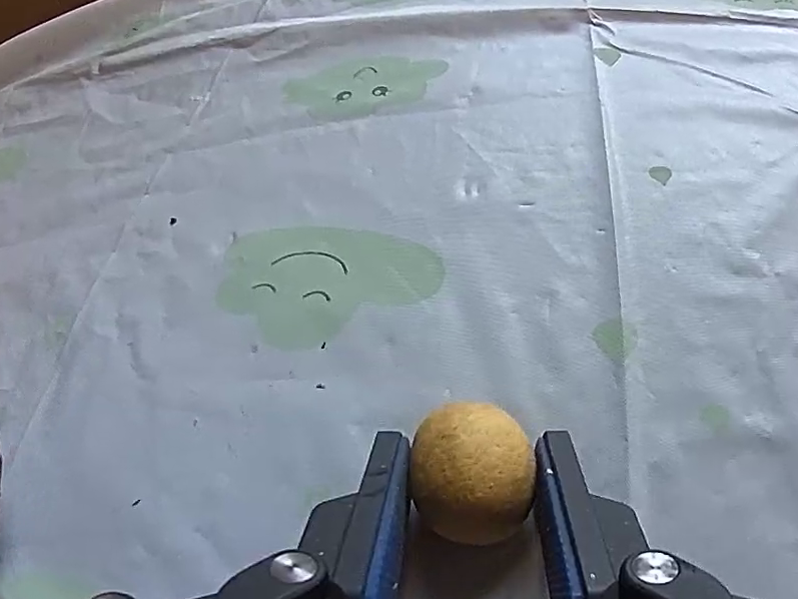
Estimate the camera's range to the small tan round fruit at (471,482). 10.6 centimetres.
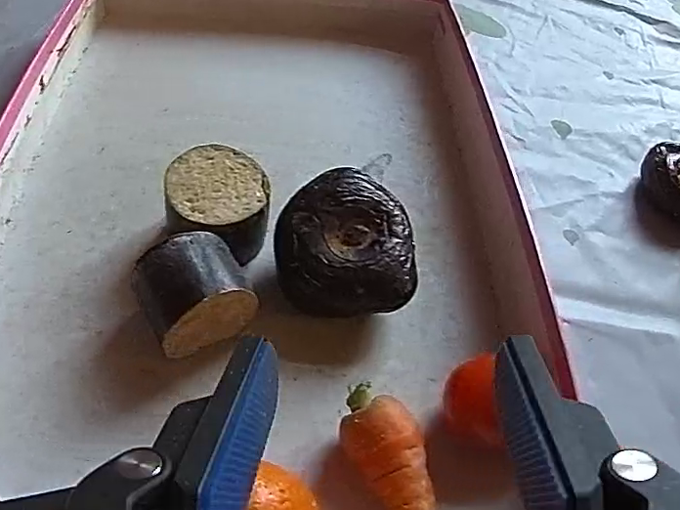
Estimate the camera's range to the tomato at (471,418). 16.0 centimetres.
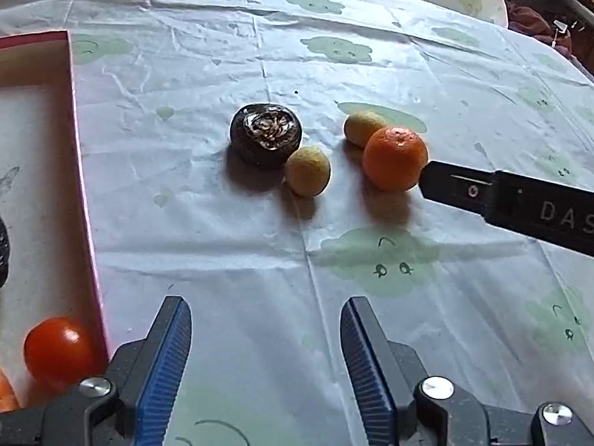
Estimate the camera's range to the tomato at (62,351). 12.6 centimetres.
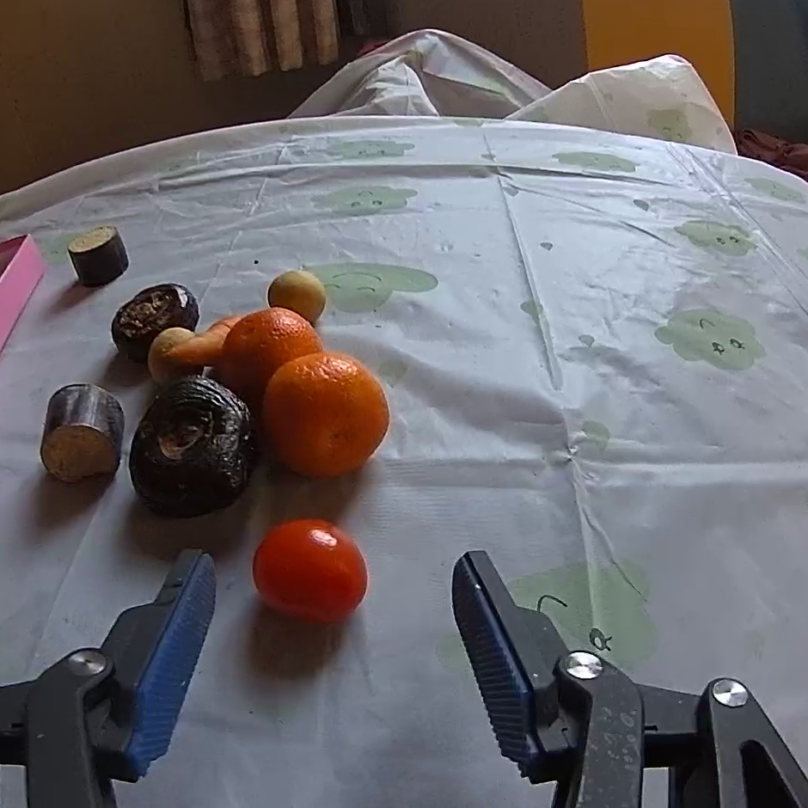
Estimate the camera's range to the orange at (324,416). 16.1 centimetres.
